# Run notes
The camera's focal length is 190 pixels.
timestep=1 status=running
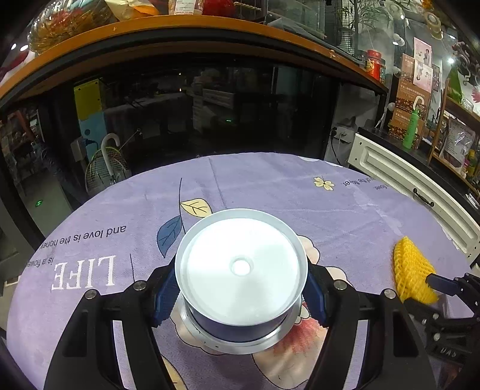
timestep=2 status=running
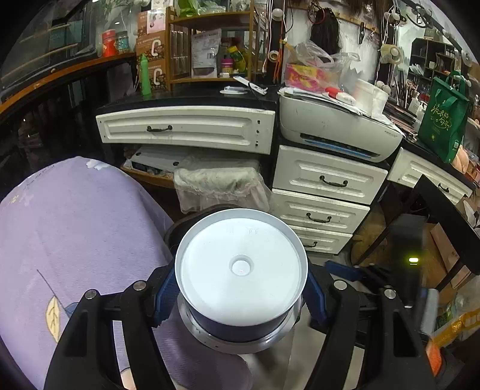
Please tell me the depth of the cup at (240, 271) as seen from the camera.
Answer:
7.8 cm
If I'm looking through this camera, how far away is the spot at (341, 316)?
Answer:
5.2 cm
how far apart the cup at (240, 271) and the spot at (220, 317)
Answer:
2.3 cm
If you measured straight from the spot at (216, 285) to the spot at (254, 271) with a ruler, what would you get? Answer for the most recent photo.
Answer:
1.8 cm
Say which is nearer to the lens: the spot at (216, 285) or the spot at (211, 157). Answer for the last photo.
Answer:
The spot at (216, 285)
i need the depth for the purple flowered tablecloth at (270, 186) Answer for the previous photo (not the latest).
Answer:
27.5 cm
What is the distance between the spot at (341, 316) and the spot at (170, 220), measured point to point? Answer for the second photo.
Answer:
41.1 cm
